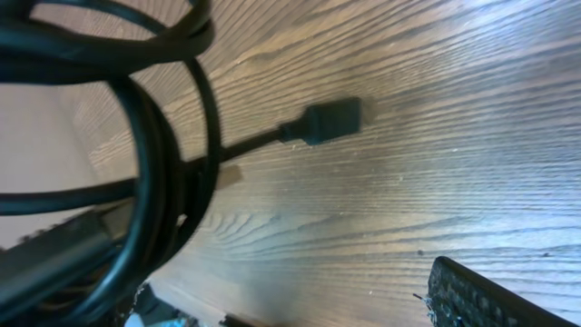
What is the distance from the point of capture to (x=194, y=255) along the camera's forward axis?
52.0cm

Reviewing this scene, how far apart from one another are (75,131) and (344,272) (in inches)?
29.98

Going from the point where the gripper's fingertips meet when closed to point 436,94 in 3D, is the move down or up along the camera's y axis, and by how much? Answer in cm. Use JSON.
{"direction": "up", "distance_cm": 7.6}

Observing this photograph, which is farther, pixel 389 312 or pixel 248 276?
pixel 248 276

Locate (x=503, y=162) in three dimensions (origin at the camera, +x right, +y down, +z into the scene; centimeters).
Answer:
(12.4, 0.0, 16.9)

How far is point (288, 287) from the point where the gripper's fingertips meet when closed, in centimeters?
29.2

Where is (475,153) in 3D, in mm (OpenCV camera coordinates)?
(113, -5, 177)

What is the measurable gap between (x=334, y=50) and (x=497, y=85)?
10.3 cm

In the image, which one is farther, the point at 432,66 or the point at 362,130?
the point at 362,130

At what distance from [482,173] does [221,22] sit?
0.800 ft

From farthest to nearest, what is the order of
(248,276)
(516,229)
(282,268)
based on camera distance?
1. (248,276)
2. (282,268)
3. (516,229)

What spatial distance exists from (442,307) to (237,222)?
0.32 meters

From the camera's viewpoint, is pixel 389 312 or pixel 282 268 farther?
pixel 282 268

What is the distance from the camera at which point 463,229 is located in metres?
0.20

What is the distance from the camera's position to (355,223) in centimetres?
25.7

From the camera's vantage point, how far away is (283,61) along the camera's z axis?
243 mm

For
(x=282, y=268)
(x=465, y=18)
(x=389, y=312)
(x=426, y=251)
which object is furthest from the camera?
(x=282, y=268)

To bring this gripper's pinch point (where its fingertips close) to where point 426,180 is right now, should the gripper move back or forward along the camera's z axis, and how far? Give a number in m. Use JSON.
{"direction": "forward", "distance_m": 0.107}

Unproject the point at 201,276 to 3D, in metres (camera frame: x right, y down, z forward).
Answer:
(-0.156, 0.208, 0.534)

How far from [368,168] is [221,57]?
0.580ft

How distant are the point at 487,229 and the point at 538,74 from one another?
0.316 feet

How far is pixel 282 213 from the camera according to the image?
316 mm

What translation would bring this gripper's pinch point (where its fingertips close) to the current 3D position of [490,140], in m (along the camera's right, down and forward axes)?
(0.117, -0.047, 0.074)

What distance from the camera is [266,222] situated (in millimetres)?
342

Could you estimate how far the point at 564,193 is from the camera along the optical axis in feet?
0.51

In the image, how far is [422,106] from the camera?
18.6cm

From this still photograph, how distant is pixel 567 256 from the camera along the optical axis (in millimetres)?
166
